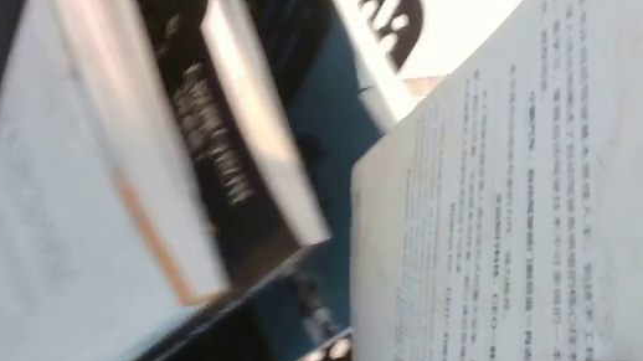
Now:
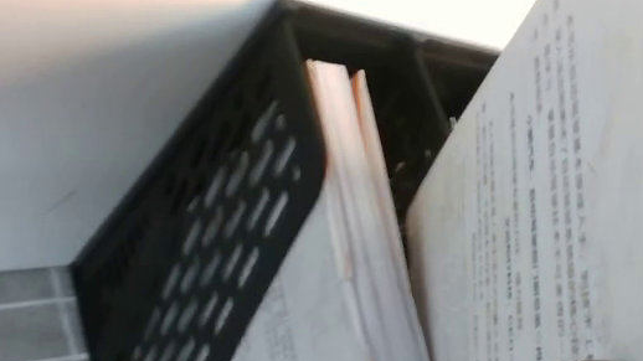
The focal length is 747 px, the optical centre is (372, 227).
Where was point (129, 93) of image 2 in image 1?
out of view
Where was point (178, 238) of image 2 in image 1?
out of view
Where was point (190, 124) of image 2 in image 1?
out of view
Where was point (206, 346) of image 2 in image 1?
out of view
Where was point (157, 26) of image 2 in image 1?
out of view
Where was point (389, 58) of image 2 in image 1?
out of view
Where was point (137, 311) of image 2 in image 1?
out of view
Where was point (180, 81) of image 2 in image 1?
out of view
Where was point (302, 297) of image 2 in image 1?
[29, 110]
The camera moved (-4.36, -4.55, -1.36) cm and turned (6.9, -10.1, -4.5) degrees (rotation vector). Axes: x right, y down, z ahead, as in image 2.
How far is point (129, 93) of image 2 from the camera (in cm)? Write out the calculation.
Match in image 1: out of view, so can't triangulate
Depth ≈ 37.4 cm
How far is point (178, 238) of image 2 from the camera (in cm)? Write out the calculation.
Match in image 1: out of view, so can't triangulate
Depth ≈ 40.2 cm
